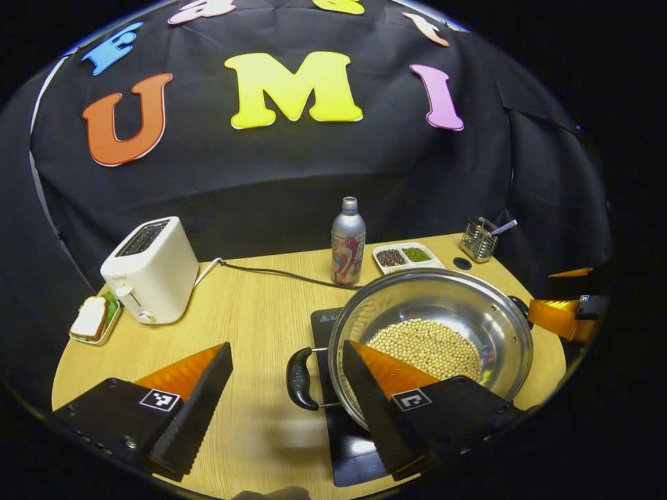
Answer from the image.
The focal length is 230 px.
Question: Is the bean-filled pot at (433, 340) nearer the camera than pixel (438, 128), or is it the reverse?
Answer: It looks like the bean-filled pot at (433, 340) is nearer.

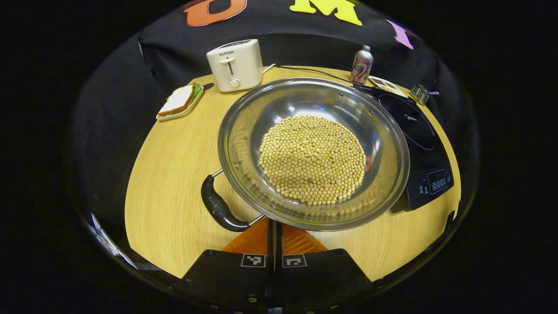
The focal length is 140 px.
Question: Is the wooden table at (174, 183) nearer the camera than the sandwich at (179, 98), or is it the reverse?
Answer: It looks like the wooden table is nearer.

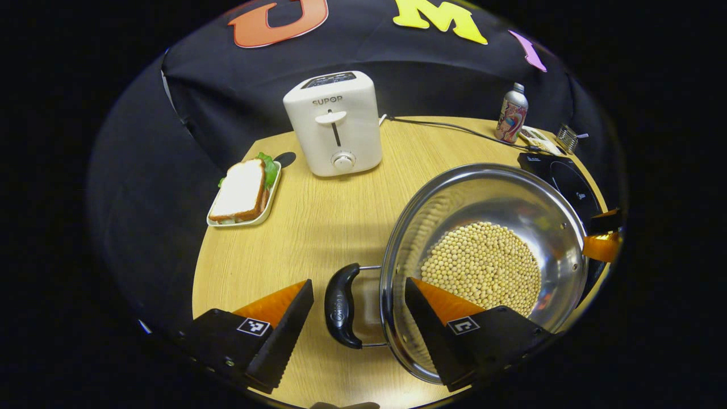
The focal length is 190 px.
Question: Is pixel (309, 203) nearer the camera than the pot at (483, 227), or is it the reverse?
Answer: It looks like the pot at (483, 227) is nearer.

